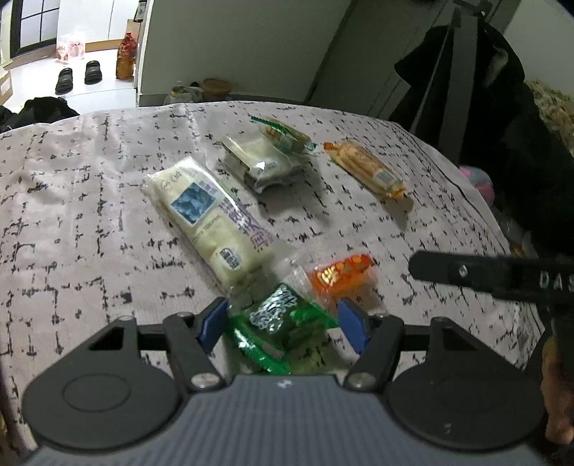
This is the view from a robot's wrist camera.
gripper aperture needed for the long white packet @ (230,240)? 4.1cm
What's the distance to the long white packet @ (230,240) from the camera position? 15.9cm
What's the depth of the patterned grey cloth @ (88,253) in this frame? 15.5cm
